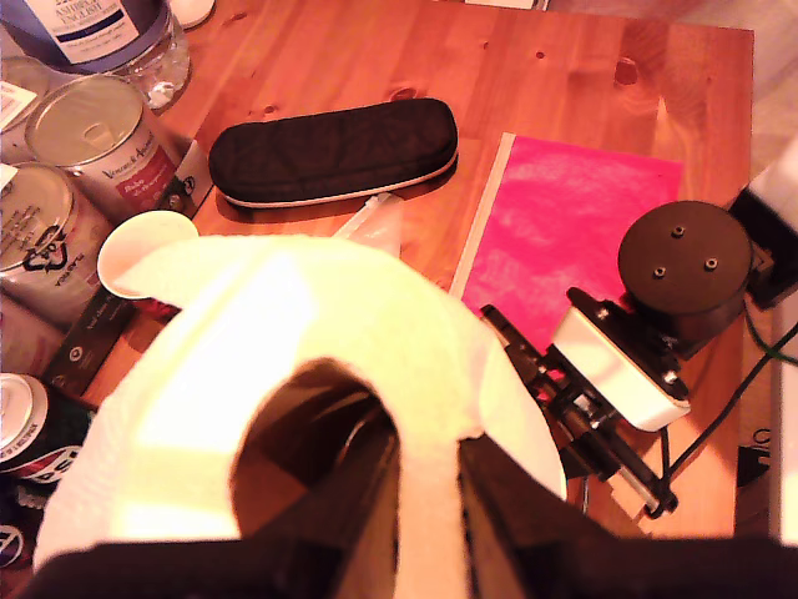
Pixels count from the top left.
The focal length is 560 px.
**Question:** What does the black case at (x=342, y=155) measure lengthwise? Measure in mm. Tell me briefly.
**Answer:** I make the black case at (x=342, y=155) about 231 millimetres.

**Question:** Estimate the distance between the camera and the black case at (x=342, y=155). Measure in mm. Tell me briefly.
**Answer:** Its depth is about 523 millimetres.

